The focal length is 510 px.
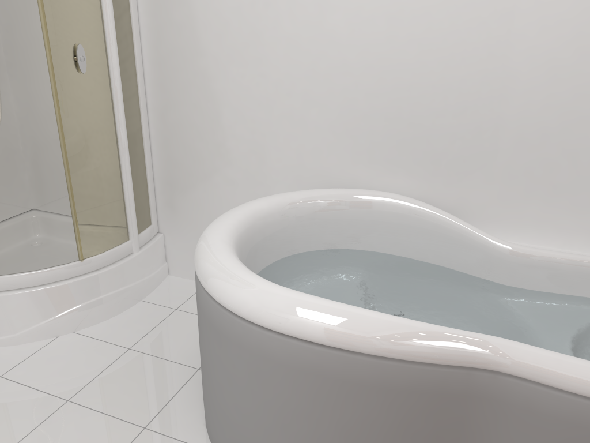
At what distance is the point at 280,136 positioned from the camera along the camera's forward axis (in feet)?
7.17

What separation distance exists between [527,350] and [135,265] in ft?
5.80

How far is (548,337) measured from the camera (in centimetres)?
148

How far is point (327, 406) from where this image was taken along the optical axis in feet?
4.08

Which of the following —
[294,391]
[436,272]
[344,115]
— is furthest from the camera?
[344,115]

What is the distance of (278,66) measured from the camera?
2.08m

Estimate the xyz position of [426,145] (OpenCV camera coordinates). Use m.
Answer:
(0.50, -0.29, 1.96)

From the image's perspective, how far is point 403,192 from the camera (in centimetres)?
206

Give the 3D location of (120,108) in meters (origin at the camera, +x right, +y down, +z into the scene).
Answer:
(-0.74, -0.48, 2.16)

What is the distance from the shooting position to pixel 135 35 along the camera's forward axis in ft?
7.32

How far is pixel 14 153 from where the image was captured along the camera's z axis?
2.75 metres

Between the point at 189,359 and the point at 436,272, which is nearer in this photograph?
the point at 436,272

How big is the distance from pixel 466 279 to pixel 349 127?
2.44 feet

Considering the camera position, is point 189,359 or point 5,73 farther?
point 5,73

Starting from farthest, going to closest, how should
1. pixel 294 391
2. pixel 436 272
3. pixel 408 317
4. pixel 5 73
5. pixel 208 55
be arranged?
pixel 5 73, pixel 208 55, pixel 436 272, pixel 408 317, pixel 294 391

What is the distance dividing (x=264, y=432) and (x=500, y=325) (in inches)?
29.9

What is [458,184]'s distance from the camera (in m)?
1.97

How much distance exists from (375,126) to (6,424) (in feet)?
5.54

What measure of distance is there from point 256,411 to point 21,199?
2.14m

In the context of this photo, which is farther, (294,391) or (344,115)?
(344,115)

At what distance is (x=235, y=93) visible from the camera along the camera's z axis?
2.20 m

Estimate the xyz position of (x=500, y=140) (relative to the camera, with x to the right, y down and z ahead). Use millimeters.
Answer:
(748, -294, 1855)

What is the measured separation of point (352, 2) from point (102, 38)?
99 cm
